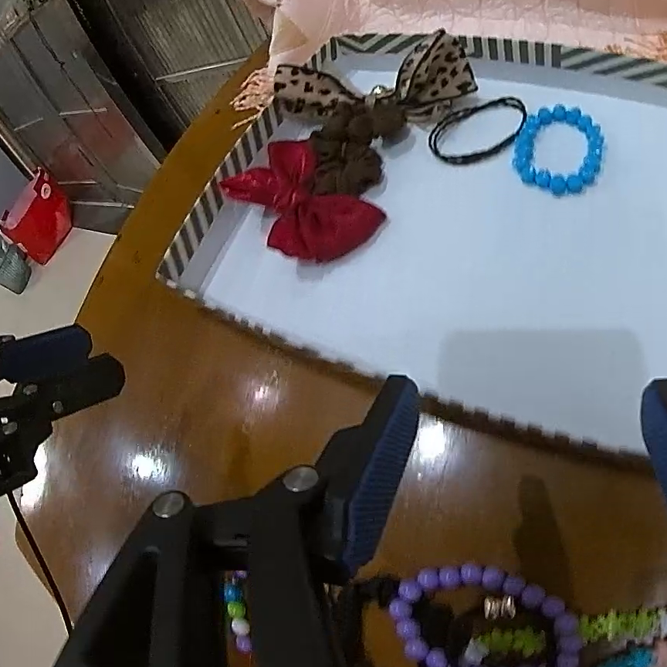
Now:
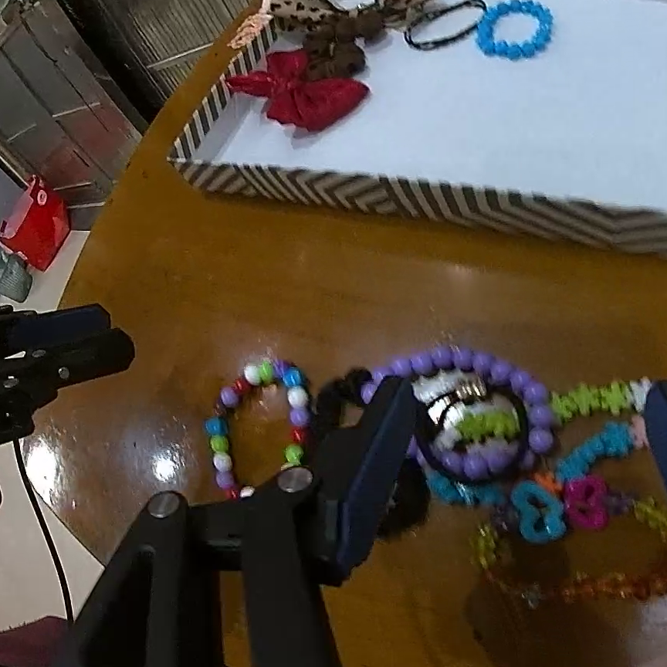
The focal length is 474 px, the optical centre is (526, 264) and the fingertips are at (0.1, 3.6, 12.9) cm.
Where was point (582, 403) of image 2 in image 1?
[610, 628]
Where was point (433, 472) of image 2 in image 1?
out of view
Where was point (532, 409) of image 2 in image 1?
[562, 637]
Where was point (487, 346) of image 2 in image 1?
[520, 571]
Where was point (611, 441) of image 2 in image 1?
[635, 664]
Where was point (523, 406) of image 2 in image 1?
[552, 630]
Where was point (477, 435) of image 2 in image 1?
[505, 650]
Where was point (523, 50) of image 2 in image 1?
[568, 184]
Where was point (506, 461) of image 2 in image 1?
out of view
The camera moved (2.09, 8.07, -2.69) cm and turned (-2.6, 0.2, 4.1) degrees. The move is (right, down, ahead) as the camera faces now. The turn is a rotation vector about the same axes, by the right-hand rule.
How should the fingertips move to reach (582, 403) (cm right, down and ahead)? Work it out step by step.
Same point in image 1: (610, 628)
Lens distortion: too large to triangulate
Depth ≈ 17.7 cm
Right of the camera ≈ 2.2 cm
Down from the camera ≈ 5.4 cm
Offset = (right, down, depth) - fingertips = (2.2, 5.4, 17.7) - (0.1, 3.6, 12.9) = (2.1, 1.8, 4.8) cm
Is that point where the fingertips would close? no
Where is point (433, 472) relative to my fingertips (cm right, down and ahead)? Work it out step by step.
Same point in image 1: out of view, so can't triangulate
Depth ≈ 16.5 cm
Right of the camera ≈ -3.5 cm
Down from the camera ≈ 7.9 cm
Offset = (right, down, depth) - fingertips = (-3.5, 7.9, 16.5) - (0.1, 3.6, 12.9) = (-3.6, 4.3, 3.6) cm
Is that point where the fingertips would close? no
